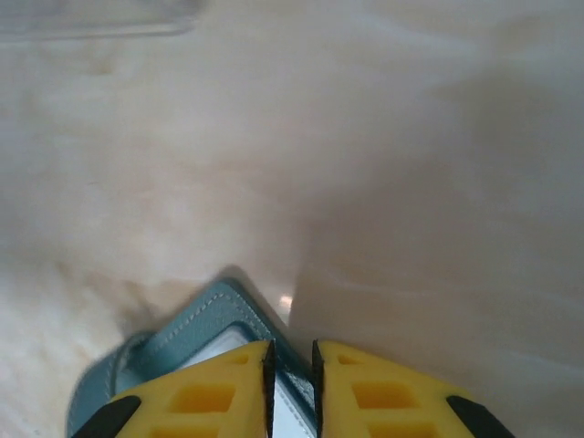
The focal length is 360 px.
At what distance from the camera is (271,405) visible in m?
0.09

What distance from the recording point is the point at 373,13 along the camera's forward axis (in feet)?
0.23

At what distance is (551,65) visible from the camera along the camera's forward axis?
2.40 inches

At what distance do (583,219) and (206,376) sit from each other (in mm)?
76

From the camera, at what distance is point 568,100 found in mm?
61

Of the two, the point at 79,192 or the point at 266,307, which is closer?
the point at 266,307

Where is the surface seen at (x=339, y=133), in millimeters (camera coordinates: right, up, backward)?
(10, 20, -79)

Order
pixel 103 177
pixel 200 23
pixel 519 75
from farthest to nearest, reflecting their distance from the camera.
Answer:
pixel 103 177 > pixel 200 23 > pixel 519 75

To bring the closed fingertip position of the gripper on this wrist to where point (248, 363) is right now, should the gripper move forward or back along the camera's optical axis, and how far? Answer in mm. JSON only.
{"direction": "back", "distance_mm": 17}

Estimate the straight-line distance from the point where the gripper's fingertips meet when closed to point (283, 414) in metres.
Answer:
0.02

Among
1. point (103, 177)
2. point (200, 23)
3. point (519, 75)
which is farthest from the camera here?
point (103, 177)

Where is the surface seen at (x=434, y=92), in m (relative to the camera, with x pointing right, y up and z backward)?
(0.028, 0.025, -0.069)

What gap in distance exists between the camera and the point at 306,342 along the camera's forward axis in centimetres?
9.5

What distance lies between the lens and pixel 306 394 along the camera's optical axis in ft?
0.32

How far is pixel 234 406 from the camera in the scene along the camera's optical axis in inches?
2.39

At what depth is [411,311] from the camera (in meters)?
0.08

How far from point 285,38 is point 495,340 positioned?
0.260 feet

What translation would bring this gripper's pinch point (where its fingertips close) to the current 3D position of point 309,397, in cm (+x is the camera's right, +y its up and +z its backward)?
(0.4, -1.1, -0.2)

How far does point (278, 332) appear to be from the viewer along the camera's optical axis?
0.321 feet

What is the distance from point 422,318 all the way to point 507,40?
0.06 meters

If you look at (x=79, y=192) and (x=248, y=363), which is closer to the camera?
(x=248, y=363)

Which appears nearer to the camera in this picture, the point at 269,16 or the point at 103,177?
the point at 269,16

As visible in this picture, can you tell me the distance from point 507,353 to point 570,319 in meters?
0.01

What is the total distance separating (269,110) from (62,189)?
8.5 centimetres

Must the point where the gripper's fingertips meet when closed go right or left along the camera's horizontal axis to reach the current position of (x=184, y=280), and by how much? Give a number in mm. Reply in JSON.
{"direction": "left", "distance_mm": 33}

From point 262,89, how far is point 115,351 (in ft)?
0.33

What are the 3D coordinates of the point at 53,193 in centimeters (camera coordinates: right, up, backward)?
(-8.5, 1.0, -12.6)
